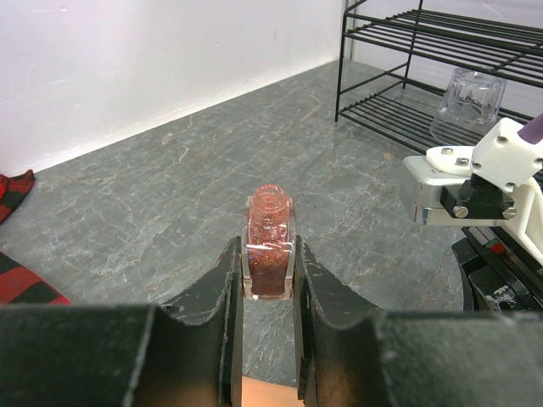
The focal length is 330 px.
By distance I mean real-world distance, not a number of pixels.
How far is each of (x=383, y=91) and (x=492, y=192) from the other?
553 mm

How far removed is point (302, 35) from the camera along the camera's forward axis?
74.1 cm

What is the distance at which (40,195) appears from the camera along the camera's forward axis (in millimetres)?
462

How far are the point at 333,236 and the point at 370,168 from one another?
0.14 m

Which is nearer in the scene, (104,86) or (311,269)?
(311,269)

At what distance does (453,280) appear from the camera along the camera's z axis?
12.87 inches

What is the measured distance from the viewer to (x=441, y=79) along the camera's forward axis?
0.68 m

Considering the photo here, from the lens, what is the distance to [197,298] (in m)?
0.09

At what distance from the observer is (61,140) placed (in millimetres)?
528

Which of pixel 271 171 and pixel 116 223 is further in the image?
pixel 271 171

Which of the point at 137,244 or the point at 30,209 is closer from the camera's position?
the point at 137,244

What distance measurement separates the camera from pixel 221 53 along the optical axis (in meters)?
0.64

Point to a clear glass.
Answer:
[472, 95]

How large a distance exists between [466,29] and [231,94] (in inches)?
16.61

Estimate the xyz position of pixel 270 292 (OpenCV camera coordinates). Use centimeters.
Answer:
(-0.2, 3.6, 13.5)

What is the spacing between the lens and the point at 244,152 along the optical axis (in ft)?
1.70

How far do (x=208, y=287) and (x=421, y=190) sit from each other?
0.346ft

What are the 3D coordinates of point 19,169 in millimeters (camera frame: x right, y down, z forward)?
(-395, -54, 507)
